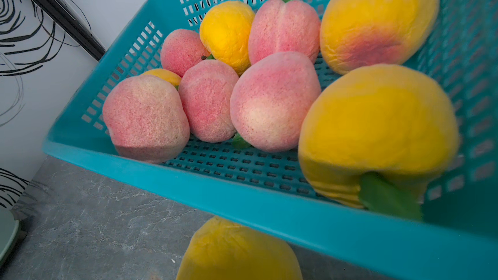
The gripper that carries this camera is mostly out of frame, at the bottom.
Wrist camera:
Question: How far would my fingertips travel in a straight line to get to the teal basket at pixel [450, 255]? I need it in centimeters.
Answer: Right now, the teal basket at pixel [450, 255] is 8 centimeters from the gripper tips.

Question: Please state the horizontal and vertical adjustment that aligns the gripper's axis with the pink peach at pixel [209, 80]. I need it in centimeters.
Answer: The sideways and vertical offset from the gripper's axis to the pink peach at pixel [209, 80] is 3 centimeters to the left and 7 centimeters up.

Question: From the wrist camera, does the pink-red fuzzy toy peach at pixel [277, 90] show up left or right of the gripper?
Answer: Horizontally, the pink-red fuzzy toy peach at pixel [277, 90] is offset from the gripper to the right.

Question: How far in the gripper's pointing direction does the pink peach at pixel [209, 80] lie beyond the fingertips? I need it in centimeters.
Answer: Only counting the approach direction, the pink peach at pixel [209, 80] is forward of the fingertip plane by 13 centimeters.

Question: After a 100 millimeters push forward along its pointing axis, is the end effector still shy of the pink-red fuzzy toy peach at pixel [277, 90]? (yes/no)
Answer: no

